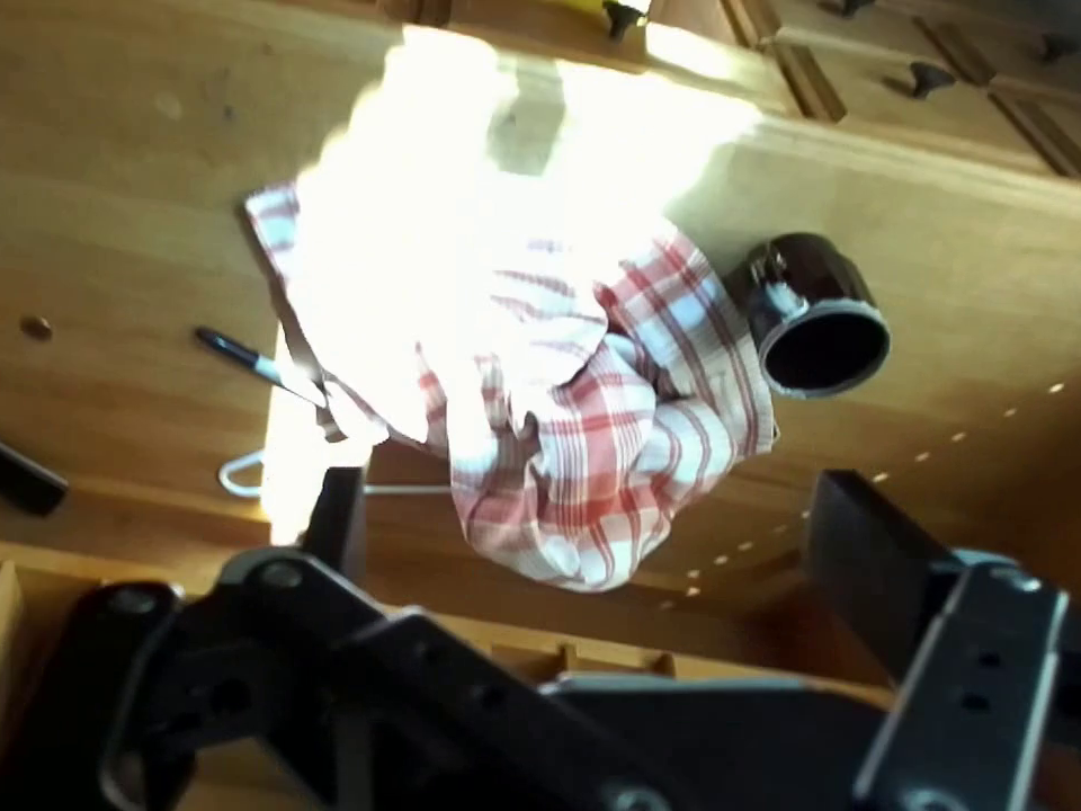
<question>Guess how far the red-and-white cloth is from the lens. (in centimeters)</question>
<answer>Seen from the camera, the red-and-white cloth lies at a depth of 54.8 cm.</answer>
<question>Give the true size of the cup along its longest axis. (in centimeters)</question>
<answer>The object referred to as the cup is roughly 10.4 cm long.</answer>
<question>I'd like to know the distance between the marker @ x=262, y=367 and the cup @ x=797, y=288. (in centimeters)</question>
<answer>The marker @ x=262, y=367 and the cup @ x=797, y=288 are 38.7 cm apart.</answer>
